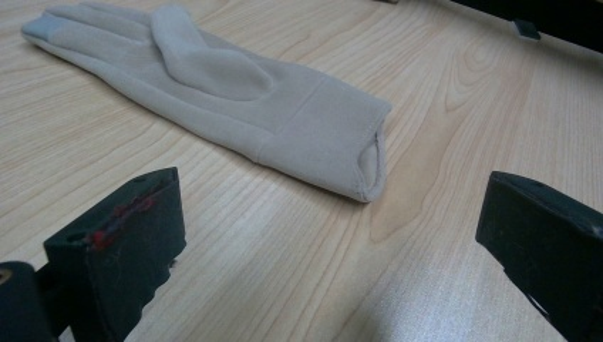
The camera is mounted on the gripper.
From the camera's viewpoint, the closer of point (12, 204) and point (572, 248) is point (572, 248).
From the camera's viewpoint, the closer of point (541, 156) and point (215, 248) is point (215, 248).
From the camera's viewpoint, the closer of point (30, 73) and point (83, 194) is point (83, 194).
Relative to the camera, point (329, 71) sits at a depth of 23.0 cm.
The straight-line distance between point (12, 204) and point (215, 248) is 8.6 cm.
